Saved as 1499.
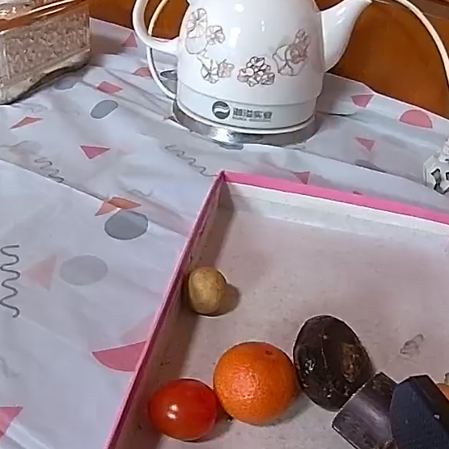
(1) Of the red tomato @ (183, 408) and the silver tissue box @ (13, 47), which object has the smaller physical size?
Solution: red tomato
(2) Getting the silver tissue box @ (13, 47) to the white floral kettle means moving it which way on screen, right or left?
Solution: right
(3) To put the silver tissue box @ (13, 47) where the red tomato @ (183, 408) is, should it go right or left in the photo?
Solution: right
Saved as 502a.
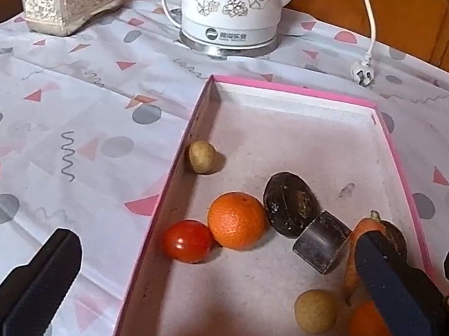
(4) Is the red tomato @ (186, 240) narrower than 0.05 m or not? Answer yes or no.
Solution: Yes
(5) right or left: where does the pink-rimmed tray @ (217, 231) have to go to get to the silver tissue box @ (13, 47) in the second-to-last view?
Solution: left
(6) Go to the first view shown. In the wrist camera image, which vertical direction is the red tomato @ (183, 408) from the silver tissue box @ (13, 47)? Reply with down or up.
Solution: down
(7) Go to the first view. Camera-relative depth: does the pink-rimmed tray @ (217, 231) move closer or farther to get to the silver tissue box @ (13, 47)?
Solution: farther
